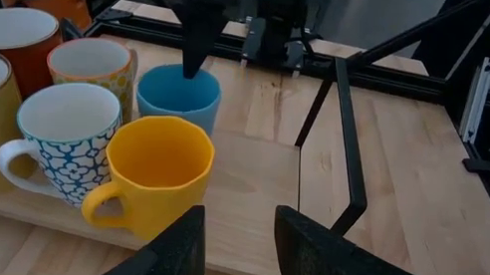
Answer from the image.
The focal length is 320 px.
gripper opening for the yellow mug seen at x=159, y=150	8.3 cm.
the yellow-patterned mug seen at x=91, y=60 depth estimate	33.8 cm.
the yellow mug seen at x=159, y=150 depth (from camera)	30.5 cm.
